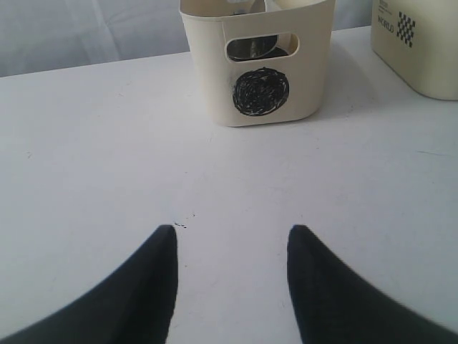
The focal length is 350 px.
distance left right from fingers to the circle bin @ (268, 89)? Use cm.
It comes to 4.2 centimeters to the right.
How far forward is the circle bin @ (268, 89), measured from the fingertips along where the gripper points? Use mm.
Still 286 millimeters.
